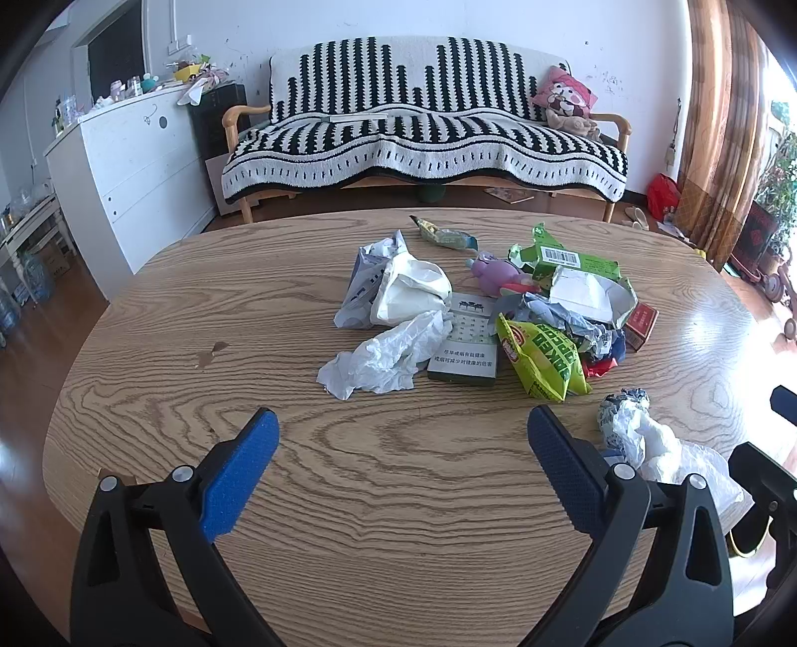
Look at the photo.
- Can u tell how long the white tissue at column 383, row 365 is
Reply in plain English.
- Around 10.5 cm long.
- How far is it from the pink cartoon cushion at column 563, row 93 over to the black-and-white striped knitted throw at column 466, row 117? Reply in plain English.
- I get 59.0 cm.
